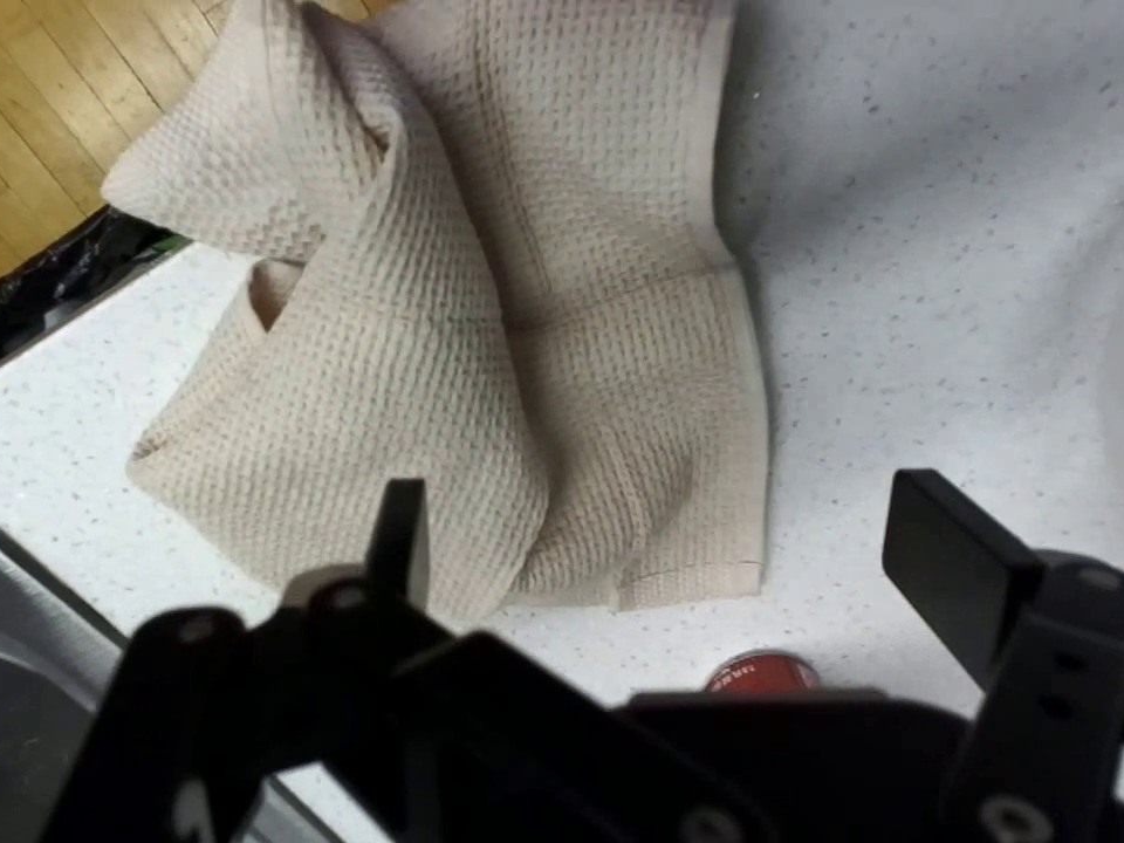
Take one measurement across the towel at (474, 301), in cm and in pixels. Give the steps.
True size ≈ 17.9 cm
Opposite edges: (222, 322), (740, 279)
Size in pixels = √((740 − 222)² + (322 − 279)²) = 520 px
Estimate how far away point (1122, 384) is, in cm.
27.4
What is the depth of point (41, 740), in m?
0.416
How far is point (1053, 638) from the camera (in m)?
0.096
